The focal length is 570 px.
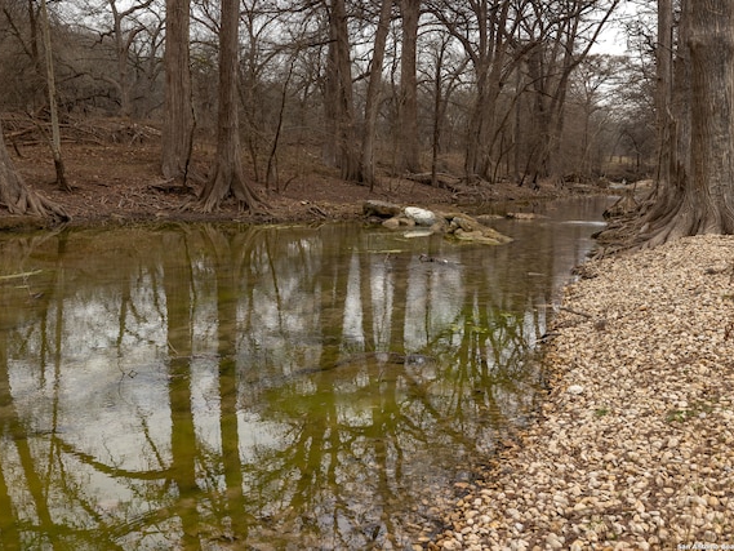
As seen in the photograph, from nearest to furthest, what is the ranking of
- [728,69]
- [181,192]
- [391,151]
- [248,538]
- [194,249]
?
1. [248,538]
2. [728,69]
3. [194,249]
4. [181,192]
5. [391,151]

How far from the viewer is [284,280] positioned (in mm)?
9936

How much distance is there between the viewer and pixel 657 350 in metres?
5.44

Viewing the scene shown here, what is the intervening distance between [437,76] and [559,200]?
1183cm

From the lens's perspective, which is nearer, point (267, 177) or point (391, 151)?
point (267, 177)

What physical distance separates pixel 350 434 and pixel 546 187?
105ft

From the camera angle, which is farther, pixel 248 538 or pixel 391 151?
pixel 391 151

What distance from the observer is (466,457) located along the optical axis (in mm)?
4201

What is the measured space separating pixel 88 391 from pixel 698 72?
36.1ft

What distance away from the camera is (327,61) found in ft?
77.5

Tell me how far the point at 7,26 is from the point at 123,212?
510 inches

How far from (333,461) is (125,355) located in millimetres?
3124

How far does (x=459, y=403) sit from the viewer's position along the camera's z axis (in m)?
5.15

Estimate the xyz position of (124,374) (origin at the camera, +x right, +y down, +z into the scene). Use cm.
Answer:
(-238, 97, 567)

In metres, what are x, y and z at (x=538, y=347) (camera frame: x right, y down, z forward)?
(1.98, 0.83, 6.58)

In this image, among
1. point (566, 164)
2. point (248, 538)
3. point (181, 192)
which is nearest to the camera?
point (248, 538)

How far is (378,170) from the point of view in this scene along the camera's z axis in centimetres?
2690

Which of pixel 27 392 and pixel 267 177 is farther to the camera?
pixel 267 177

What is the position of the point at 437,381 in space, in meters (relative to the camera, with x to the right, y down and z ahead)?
(0.70, 1.04, 5.65)

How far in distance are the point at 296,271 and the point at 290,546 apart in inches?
304

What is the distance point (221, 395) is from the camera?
17.2 feet

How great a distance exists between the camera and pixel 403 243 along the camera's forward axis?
14.2 meters

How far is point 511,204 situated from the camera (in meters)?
26.1
